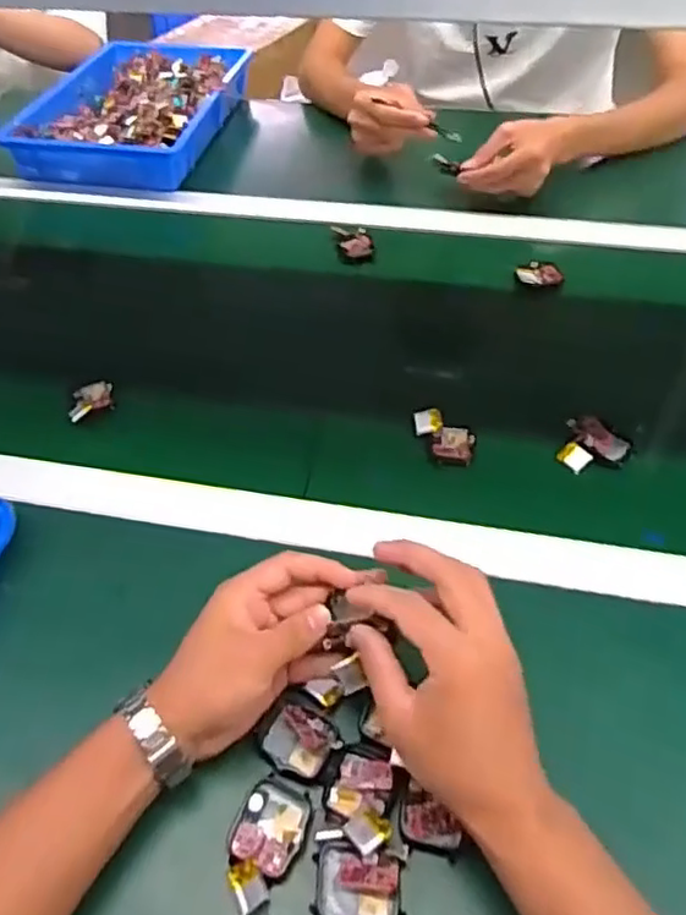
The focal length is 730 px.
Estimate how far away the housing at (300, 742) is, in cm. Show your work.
Edges: (268, 722), (328, 761)
Actual span ≈ 4.3 cm
Span in pixels = √((328 - 268)² + (761 - 722)²) = 72 px
Distance = focal length · actual span / span in pixels = 730 · 4.3 / 72 = 43.6 cm
